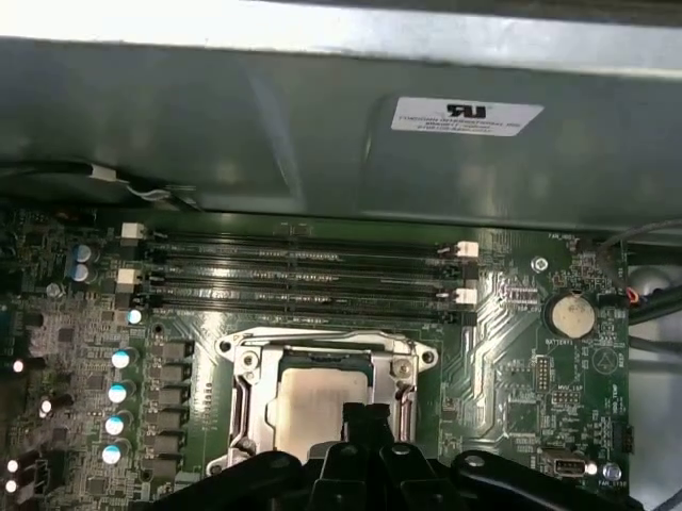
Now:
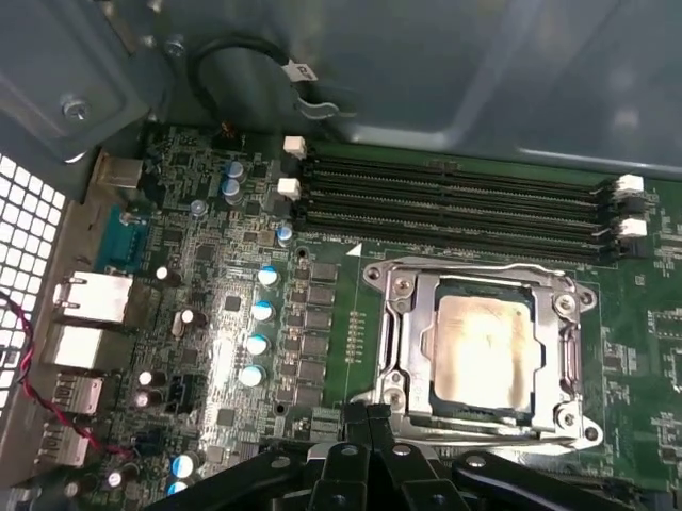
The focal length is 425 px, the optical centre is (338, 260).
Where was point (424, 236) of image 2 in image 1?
[274, 306]
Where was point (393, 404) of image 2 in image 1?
hidden
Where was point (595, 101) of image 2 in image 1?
[408, 191]
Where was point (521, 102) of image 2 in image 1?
[339, 191]
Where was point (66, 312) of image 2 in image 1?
out of view
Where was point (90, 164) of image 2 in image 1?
out of view
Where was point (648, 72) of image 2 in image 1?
[440, 180]
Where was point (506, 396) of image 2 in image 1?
hidden
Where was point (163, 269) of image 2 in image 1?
[19, 363]
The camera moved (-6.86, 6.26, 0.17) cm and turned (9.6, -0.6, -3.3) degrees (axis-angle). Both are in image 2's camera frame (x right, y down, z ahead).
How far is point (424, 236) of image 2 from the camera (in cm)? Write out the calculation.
Same point in image 1: (274, 306)
Lens distortion: small
With the camera's turn undone = (274, 306) rotated by (-9.6, 0.6, 3.3) degrees = (272, 376)
Parallax in x = 272 - 424 = -152 px
Pixels from centre = 272 - 338 = -66 px
Depth = (focal length * move right - pixels from centre * move ahead) / parallax = (425 * (-6.86) - (-66) * 0.17) / (-152) = (-2915.5 - (-11.22)) / (-152) = -2904.28 / (-152) = 19.1 cm
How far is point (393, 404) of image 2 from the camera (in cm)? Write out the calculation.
Same point in image 1: hidden, so can't triangulate
Depth ≈ 16.7 cm
